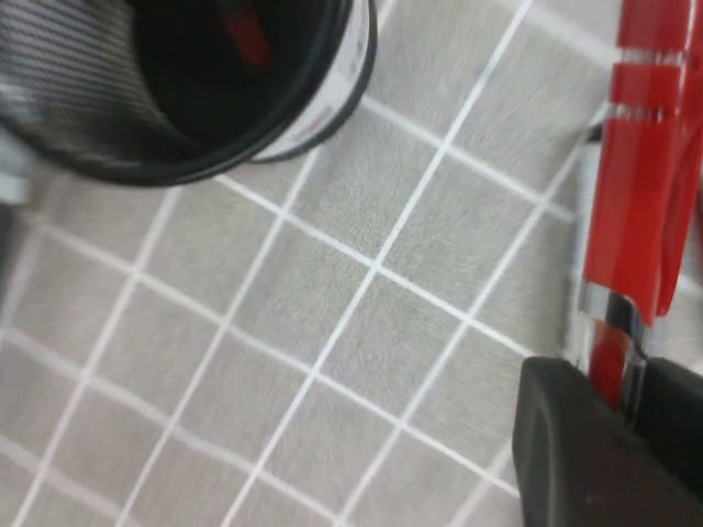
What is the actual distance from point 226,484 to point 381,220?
0.418ft

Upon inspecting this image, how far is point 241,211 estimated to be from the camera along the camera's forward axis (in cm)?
25.0

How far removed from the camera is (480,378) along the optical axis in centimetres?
25.1

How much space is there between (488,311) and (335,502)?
100 millimetres

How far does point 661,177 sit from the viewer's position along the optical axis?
0.299 ft

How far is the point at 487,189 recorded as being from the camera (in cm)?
23.5

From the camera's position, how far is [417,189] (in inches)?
9.41

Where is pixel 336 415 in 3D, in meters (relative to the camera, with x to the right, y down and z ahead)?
(-0.003, 0.057, 0.262)

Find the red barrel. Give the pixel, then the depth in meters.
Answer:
(643, 210), 0.093 meters

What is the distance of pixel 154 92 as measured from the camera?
0.24 metres

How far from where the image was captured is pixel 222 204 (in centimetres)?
25.0

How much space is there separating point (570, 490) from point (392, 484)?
0.639ft

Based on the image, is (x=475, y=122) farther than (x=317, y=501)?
No

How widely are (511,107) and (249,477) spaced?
176 millimetres

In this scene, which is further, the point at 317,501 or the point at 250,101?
the point at 317,501

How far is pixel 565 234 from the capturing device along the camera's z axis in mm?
235

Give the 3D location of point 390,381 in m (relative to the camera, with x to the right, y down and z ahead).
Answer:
(0.018, 0.042, 0.256)
